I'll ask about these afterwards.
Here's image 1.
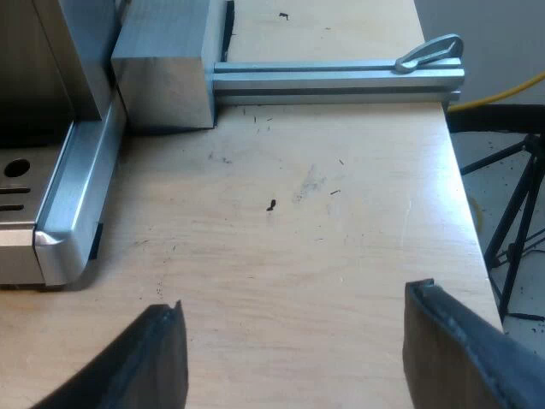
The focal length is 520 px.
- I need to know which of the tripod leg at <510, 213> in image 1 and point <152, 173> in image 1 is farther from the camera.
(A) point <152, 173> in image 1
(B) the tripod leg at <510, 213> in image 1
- (B)
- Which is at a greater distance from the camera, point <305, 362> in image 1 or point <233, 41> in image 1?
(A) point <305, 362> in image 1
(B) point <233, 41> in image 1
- (B)
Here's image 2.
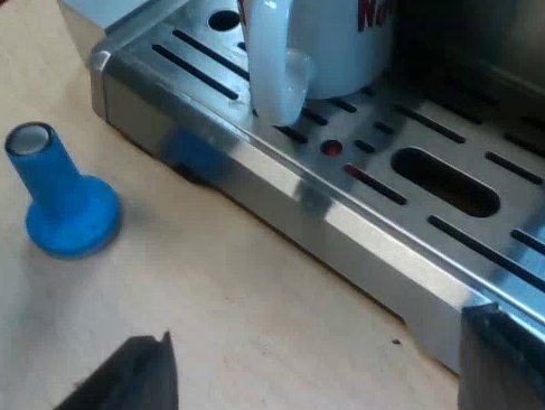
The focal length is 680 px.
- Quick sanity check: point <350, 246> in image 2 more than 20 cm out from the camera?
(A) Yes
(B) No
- (A)
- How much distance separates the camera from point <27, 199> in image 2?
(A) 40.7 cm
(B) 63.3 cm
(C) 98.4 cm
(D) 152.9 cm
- (A)
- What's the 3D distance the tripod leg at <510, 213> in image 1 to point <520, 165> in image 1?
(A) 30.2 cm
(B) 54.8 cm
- (B)
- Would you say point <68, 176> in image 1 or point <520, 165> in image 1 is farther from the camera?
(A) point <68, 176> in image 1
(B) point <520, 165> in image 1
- (B)
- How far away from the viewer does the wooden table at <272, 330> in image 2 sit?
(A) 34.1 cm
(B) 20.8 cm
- (A)
